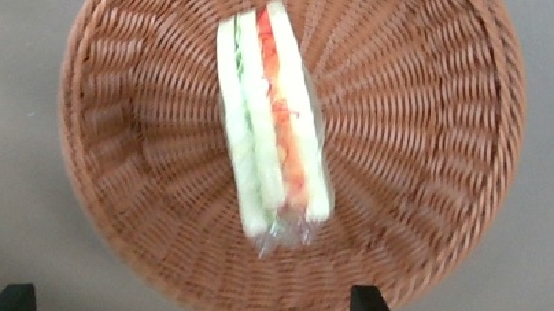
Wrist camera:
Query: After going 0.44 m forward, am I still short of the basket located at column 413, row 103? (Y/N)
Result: N.
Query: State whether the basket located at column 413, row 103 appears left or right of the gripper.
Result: Pretty sure it's right.
